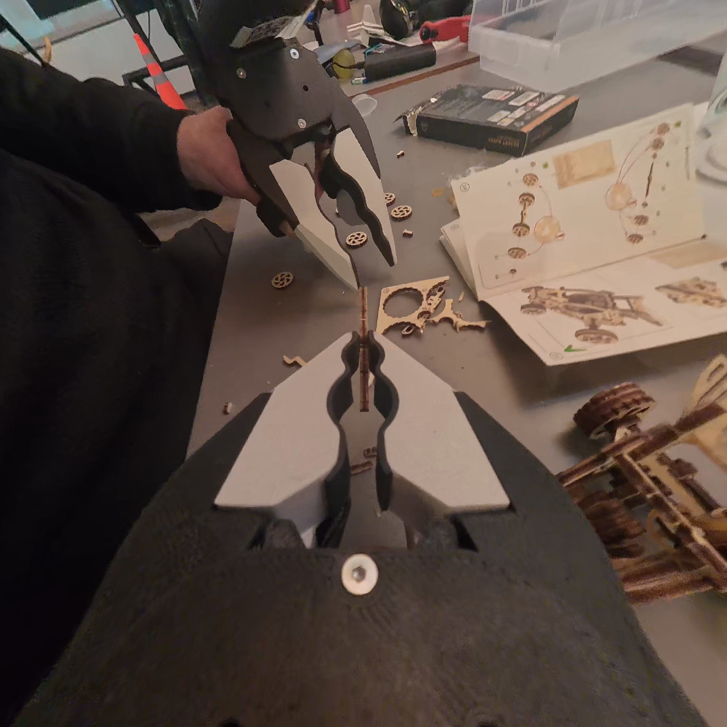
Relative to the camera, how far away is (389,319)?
236mm

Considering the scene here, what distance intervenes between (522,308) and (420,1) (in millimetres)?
870

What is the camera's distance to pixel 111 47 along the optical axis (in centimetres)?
311.2

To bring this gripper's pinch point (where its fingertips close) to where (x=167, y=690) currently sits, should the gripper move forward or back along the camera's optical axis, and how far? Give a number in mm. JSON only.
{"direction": "back", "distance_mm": 114}

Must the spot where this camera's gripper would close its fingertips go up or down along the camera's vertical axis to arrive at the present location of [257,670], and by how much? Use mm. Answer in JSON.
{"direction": "down", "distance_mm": 55}

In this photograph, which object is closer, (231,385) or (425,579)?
(425,579)

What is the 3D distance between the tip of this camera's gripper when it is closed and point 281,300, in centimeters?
15.3

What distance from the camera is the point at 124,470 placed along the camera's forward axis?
0.179 meters

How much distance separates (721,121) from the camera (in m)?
0.282

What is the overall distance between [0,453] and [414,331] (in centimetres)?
23.0

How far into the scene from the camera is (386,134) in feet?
1.446

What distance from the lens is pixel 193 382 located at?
0.243 m

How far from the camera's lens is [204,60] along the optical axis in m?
1.613

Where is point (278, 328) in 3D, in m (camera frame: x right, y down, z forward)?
(-0.072, -0.030, 0.259)

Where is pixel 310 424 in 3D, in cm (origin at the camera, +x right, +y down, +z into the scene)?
(-1.4, 1.7, 8.3)

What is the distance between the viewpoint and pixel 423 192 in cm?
33.3

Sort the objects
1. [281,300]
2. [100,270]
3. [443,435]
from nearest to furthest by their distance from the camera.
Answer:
[443,435]
[100,270]
[281,300]

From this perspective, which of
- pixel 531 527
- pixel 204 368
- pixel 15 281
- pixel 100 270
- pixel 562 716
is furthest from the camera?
pixel 204 368

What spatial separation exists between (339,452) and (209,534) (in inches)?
1.21

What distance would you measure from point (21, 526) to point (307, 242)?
0.721 ft

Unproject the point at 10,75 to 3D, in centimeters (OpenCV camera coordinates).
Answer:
(-26.9, -22.0, 23.2)

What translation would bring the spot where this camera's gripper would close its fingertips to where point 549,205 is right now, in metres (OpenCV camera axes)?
(0.132, -0.098, 0.065)

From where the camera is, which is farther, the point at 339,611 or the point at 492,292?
the point at 492,292

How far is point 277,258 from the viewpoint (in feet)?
1.050

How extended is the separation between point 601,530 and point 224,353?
0.259m

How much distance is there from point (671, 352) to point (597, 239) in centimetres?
9.3

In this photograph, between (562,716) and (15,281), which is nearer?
(562,716)
